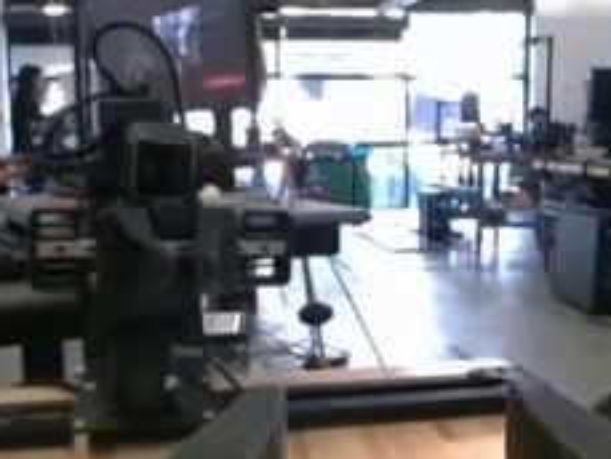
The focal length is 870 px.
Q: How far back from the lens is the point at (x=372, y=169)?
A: About 6.13 m
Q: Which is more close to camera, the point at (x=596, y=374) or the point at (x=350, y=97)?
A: The point at (x=596, y=374)
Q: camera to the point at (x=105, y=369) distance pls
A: About 0.79 m
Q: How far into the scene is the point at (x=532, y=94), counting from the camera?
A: About 6.08 m
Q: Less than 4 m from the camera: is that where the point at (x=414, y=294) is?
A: No
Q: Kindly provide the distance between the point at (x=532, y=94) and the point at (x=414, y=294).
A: About 1.80 m
